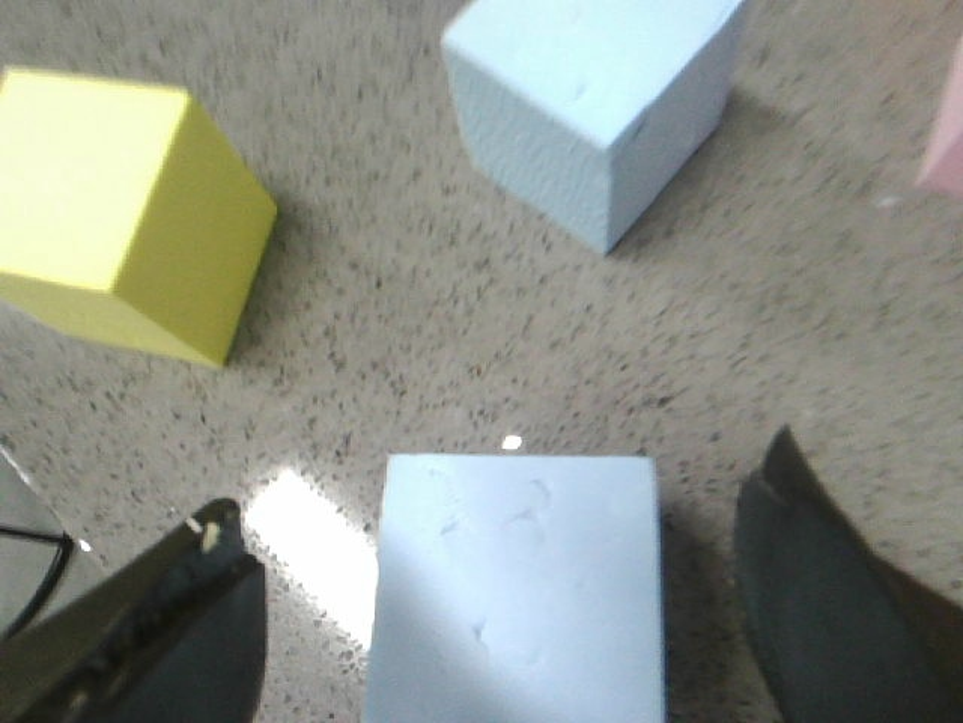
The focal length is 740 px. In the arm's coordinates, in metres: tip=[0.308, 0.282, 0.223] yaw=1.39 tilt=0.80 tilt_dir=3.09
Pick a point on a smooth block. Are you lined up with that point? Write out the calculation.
Smooth block: pixel (519, 589)
Where the gripper would land if it went straight down: (520, 579)
Error right in the picture ≈ -0.001 m
Error up in the picture ≈ -0.002 m
Picture right, in the arm's axes = (cos(yaw), sin(yaw)) = (cos(1.39), sin(1.39)) = (0.180, 0.984)
Picture up, in the arm's axes = (-sin(yaw), cos(yaw)) = (-0.984, 0.180)
Move = error right · picture right + error up · picture up = -0.001 · (0.180, 0.984) + (-0.002) · (-0.984, 0.180) = (0.002, -0.001) m
New position = tip + move = (0.308, 0.282) + (0.002, -0.001) = (0.310, 0.281) m
Length of the move = √(0.002² + (-0.001)²) = 0.002 m
Lined up (within 0.02 m)? 0.002 < 0.02, so yes
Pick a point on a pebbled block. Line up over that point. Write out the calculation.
Pebbled block: pixel (595, 98)
Where the gripper would land if it went straight down: (520, 579)
Error right in the picture ≈ 0.025 m
Error up in the picture ≈ 0.114 m
Picture right, in the arm's axes = (cos(yaw), sin(yaw)) = (cos(1.39), sin(1.39)) = (0.180, 0.984)
Picture up, in the arm's axes = (-sin(yaw), cos(yaw)) = (-0.984, 0.180)
Move = error right · picture right + error up · picture up = 0.025 · (0.180, 0.984) + 0.114 · (-0.984, 0.180) = (-0.108, 0.045) m
New position = tip + move = (0.308, 0.282) + (-0.108, 0.045) = (0.200, 0.327) m
Length of the move = √((-0.108)² + 0.045²) = 0.117 m
Lined up before moving (within 0.02 m)? 0.117 ≥ 0.02, so no
